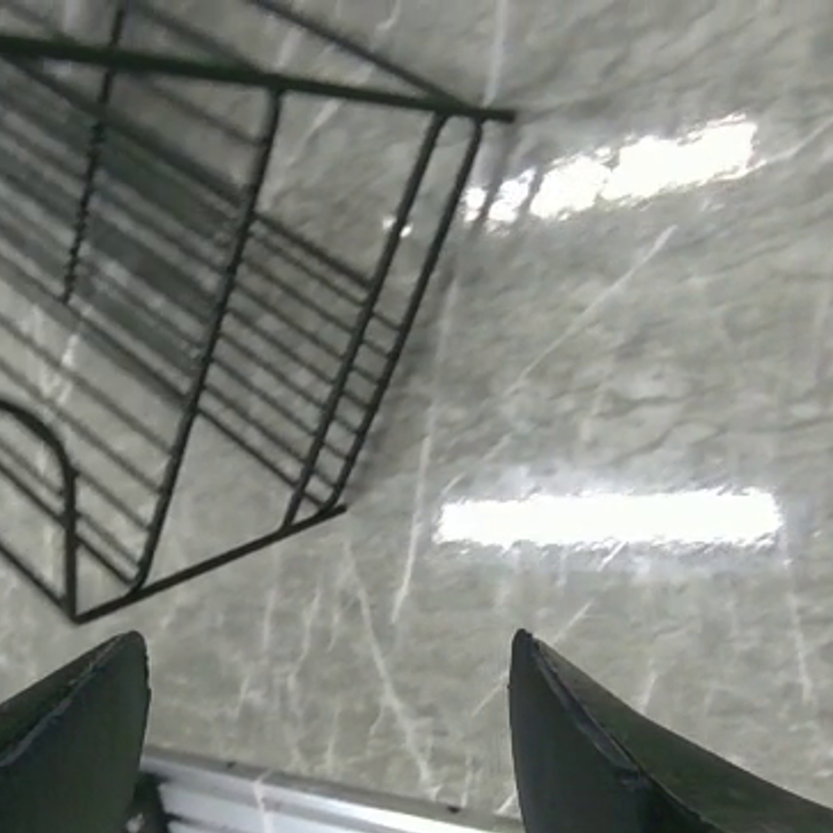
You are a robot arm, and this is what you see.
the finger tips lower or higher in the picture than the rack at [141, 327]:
lower
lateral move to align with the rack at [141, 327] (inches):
left by 5
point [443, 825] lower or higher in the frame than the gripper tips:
lower
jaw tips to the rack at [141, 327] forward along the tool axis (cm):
33
